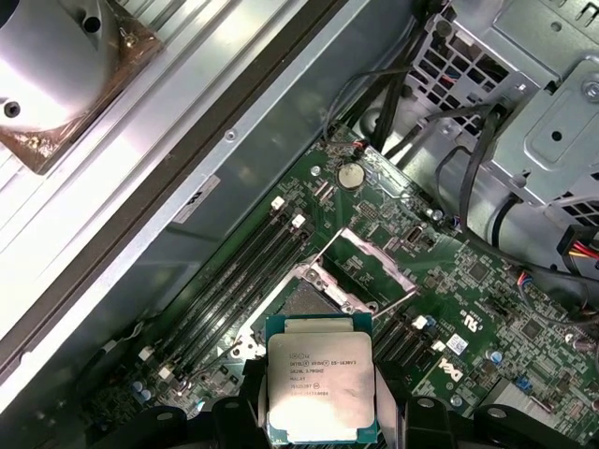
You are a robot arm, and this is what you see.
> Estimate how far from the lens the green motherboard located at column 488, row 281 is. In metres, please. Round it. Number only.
0.28
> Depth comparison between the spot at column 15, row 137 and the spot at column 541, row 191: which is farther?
spot at column 15, row 137
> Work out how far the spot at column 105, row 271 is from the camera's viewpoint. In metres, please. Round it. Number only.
0.14
